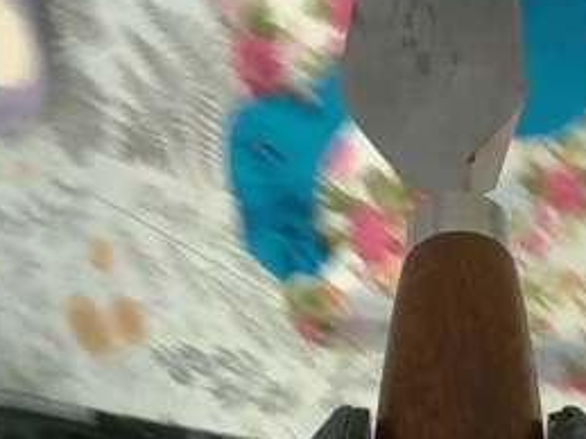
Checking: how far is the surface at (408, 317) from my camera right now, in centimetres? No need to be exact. Roughly 15 centimetres.
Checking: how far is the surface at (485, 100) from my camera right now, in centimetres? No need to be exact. Roughly 20 centimetres.
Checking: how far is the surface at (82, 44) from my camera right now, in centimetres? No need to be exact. Roughly 50 centimetres.
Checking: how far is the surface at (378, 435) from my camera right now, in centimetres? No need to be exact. Roughly 14 centimetres.
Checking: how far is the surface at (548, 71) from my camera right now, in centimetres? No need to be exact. Roughly 32 centimetres.
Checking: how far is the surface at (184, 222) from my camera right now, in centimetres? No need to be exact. Roughly 49 centimetres.
